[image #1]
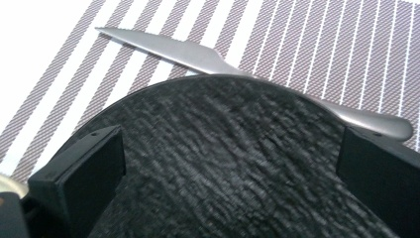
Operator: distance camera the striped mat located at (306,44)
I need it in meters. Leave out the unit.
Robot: 0.16
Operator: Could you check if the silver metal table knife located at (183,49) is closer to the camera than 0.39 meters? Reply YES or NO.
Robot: YES
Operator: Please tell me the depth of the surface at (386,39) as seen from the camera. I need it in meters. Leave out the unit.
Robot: 0.16
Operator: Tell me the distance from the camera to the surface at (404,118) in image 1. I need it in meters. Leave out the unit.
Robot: 0.14
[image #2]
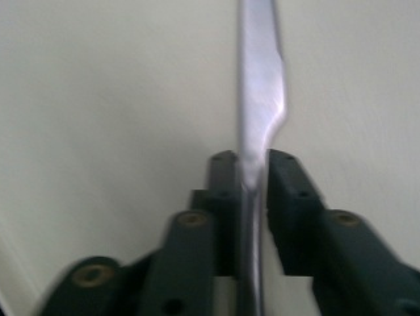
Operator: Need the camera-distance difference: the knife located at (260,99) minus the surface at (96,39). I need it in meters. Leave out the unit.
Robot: -0.04
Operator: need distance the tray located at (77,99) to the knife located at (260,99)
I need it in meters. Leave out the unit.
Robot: 0.10
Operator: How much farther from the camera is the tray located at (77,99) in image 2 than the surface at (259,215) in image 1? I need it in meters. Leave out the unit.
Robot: 0.04
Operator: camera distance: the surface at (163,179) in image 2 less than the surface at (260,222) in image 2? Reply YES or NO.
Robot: NO
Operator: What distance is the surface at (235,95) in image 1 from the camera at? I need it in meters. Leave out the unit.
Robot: 0.13
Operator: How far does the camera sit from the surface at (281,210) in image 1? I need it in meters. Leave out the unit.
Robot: 0.12
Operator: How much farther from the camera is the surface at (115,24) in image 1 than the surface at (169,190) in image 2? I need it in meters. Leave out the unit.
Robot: 0.03
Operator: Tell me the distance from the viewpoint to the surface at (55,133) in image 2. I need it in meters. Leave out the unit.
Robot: 0.16
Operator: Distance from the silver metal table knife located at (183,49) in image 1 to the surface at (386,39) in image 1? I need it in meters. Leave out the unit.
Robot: 0.16
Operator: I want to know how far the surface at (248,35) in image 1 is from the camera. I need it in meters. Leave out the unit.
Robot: 0.17
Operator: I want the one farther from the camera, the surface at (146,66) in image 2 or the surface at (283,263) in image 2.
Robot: surface at (146,66) in image 2
